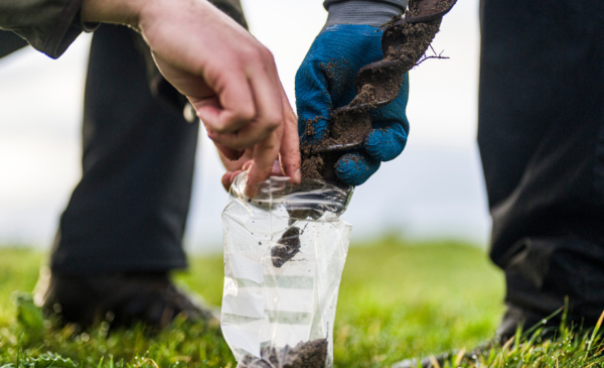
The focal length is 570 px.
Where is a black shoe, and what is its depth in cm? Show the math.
Position in the image: (117, 298)
Opposite edges: (36, 292), (217, 313)
Apparent size = sqrt((217 - 36)^2 + (313 - 292)^2) = 182 px
Real size ≈ 22.2 cm
Distance = focal length * real size / apparent size = 570 * 22.2 / 182 = 69.5 cm
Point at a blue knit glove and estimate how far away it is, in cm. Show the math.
Position in the image: (338, 91)
Opposite edges: (326, 28), (372, 173)
Apparent size = sqrt((372 - 326)^2 + (173 - 28)^2) = 152 px
Real size ≈ 11.5 cm
Distance = focal length * real size / apparent size = 570 * 11.5 / 152 = 43.1 cm
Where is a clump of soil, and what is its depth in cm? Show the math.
Position in the image: (286, 247)
Opposite edges: (274, 265), (298, 228)
Apparent size = sqrt((298 - 274)^2 + (265 - 228)^2) = 44 px
Real size ≈ 3.2 cm
Distance = focal length * real size / apparent size = 570 * 3.2 / 44 = 41.5 cm
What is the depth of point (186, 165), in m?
0.779
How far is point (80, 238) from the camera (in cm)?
70.6
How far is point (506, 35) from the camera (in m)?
0.557
